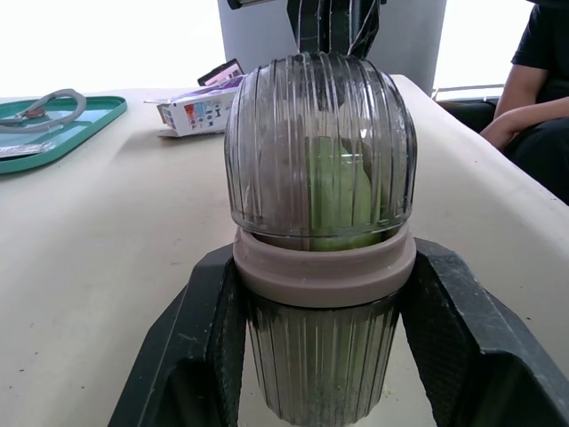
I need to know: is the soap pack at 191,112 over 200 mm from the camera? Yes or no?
yes
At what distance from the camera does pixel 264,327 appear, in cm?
7.9 cm
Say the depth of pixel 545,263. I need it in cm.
17.3 cm
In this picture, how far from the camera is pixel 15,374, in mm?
143 mm
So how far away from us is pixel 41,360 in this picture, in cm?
14.9 cm
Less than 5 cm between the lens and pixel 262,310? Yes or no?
no
